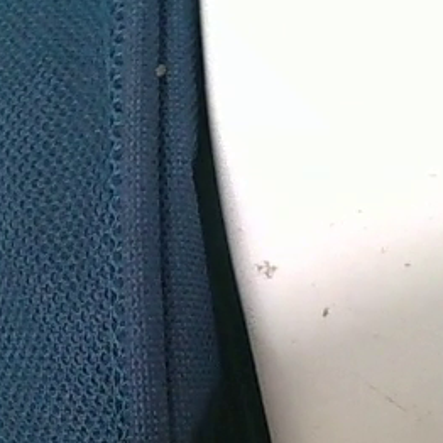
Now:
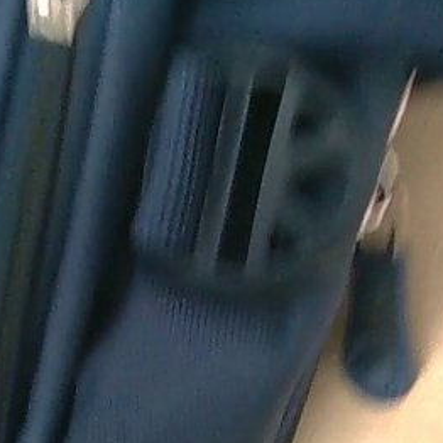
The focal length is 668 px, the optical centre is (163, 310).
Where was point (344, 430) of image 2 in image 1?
out of view
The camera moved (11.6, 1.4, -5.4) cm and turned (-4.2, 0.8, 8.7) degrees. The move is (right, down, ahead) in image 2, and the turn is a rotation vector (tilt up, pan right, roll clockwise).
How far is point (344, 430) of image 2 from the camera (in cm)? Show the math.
In image 1: out of view, so can't triangulate
Depth ~ 13.1 cm
